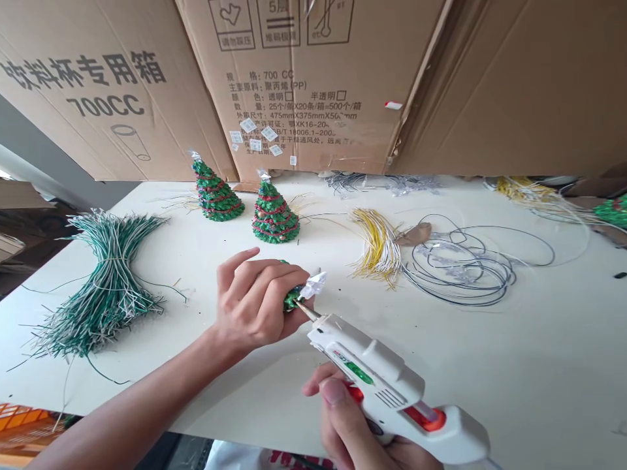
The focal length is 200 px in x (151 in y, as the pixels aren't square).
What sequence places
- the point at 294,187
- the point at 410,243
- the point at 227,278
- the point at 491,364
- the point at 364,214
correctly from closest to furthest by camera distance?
1. the point at 227,278
2. the point at 491,364
3. the point at 410,243
4. the point at 364,214
5. the point at 294,187

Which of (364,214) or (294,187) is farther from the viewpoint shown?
(294,187)

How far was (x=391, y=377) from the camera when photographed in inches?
5.13

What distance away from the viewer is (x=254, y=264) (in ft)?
0.60

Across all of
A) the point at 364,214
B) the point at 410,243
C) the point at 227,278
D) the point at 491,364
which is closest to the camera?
the point at 227,278

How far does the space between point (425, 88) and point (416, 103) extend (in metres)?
0.03

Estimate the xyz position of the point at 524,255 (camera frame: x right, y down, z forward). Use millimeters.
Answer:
(372, 49, 404)

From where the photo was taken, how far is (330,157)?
462 millimetres

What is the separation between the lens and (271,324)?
17.2 centimetres

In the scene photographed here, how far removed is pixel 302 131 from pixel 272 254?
1.114ft

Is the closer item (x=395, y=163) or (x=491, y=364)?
(x=491, y=364)

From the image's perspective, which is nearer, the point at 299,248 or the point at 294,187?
the point at 299,248

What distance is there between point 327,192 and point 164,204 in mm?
412

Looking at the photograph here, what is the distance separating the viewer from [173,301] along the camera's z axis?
1.053ft

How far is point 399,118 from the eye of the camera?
377 millimetres

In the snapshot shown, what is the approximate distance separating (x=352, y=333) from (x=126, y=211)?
0.56m

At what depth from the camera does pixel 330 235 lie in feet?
1.42

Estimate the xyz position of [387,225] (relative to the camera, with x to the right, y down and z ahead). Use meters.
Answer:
(0.156, -0.026, 0.454)

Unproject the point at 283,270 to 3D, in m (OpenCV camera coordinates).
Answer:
(-0.028, 0.044, 0.189)

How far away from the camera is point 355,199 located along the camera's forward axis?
513 millimetres

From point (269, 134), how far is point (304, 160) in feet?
0.35

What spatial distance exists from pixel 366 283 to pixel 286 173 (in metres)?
0.45

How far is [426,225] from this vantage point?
1.481 feet
